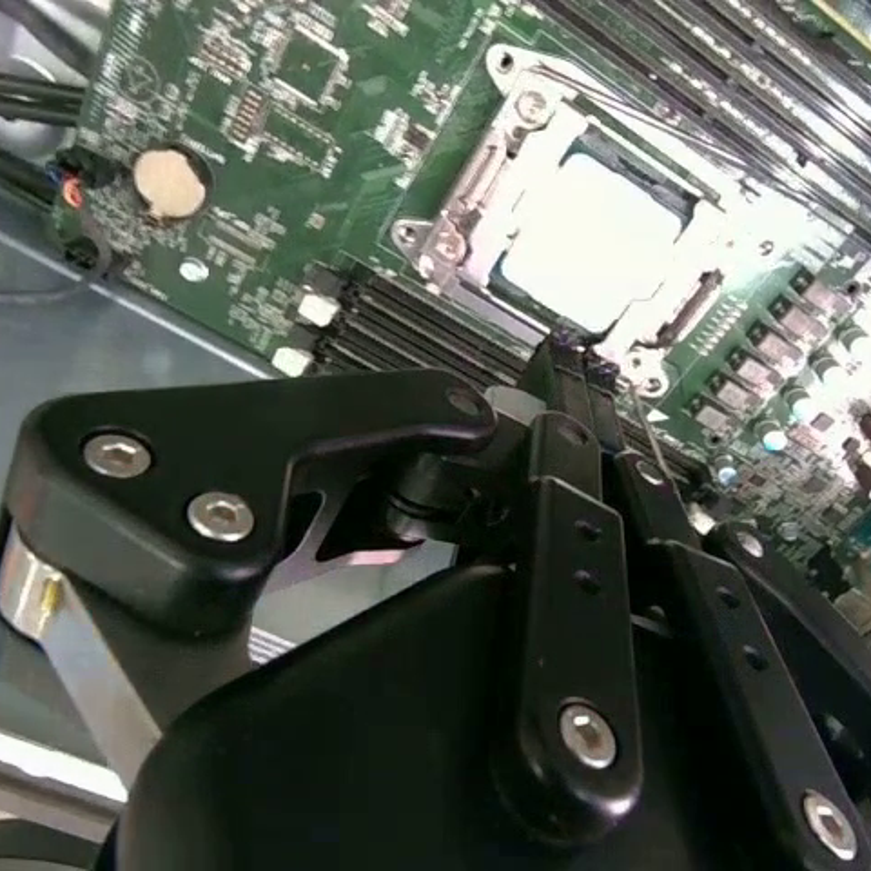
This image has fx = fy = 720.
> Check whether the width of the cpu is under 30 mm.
no
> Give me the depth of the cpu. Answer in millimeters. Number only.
208
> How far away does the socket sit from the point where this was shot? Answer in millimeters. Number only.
205
